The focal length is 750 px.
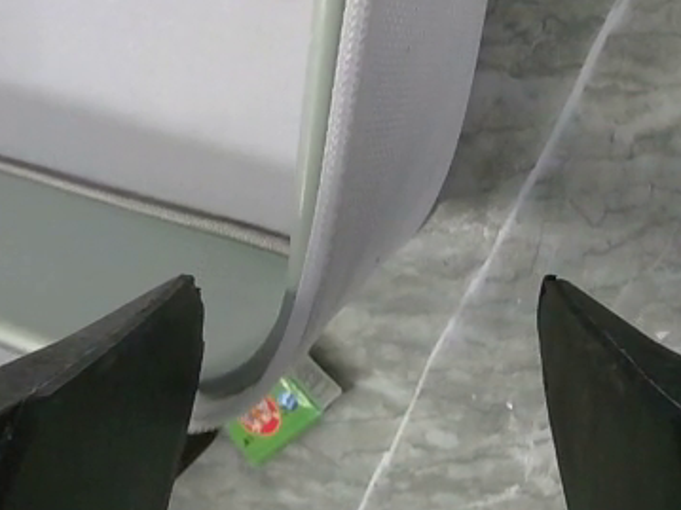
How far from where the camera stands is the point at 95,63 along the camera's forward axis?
0.747 feet

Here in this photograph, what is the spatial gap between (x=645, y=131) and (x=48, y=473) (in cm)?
14.6

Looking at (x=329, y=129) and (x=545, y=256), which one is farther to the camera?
(x=545, y=256)

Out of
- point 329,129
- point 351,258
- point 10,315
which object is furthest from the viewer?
point 10,315

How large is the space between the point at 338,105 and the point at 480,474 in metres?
0.152

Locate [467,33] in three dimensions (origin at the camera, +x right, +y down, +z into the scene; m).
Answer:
(0.027, -0.047, 0.155)

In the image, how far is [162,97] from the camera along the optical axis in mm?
222

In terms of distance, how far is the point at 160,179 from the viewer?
23.0cm

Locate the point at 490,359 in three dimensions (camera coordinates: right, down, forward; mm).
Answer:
(43, 29, 211)

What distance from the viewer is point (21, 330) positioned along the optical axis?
0.167 m

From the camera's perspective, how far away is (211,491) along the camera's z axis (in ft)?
0.902

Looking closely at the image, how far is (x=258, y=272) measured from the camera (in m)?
0.198

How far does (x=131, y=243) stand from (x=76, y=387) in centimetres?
11.6

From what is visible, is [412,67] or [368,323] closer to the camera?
[412,67]

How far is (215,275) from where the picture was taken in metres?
0.194

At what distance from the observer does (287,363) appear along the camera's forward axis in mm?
139

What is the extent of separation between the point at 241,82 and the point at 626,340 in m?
0.139

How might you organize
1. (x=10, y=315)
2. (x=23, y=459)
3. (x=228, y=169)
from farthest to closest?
1. (x=228, y=169)
2. (x=10, y=315)
3. (x=23, y=459)

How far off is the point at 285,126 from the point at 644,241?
0.330 ft

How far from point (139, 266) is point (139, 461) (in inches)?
3.39

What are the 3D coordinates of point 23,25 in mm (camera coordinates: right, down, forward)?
(-98, -71, 233)

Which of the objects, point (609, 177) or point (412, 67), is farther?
point (609, 177)

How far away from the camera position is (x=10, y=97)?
0.797ft
